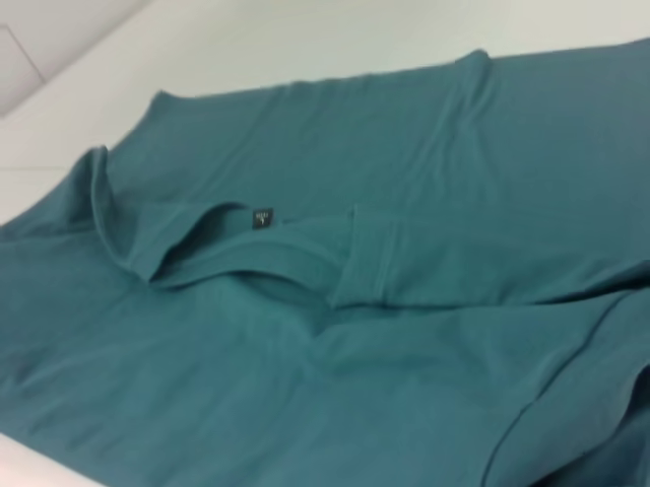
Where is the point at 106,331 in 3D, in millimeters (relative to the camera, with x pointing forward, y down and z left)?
(419, 58, 152)

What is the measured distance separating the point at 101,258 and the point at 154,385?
6.56 inches

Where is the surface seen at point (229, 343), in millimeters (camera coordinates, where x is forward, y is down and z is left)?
(370, 59, 61)

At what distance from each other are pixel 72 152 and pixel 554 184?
0.543 m

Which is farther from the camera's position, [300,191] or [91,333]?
[300,191]

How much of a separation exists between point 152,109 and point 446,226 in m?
0.454

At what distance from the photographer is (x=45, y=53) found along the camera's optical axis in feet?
3.108

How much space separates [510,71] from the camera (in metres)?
0.508

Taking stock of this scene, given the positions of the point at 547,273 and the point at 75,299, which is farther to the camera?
the point at 75,299

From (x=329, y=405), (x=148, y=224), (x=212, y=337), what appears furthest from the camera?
(x=148, y=224)

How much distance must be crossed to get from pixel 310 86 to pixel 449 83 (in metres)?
0.156

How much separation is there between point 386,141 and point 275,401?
0.811 feet

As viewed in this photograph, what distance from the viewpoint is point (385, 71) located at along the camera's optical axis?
0.590m

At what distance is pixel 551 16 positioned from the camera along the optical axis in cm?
55.7

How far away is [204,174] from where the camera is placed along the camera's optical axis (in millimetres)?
550

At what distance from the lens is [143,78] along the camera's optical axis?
819mm

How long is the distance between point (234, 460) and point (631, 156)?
0.290m

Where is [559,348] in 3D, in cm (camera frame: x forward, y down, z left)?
(29.3, 4.9, -10.8)

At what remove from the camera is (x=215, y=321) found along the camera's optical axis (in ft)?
1.277

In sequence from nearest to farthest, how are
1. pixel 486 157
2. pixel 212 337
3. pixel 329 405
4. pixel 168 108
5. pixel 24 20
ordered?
pixel 329 405, pixel 212 337, pixel 486 157, pixel 168 108, pixel 24 20

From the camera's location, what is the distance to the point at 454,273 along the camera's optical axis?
0.350 meters

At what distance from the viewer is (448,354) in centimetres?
30.9
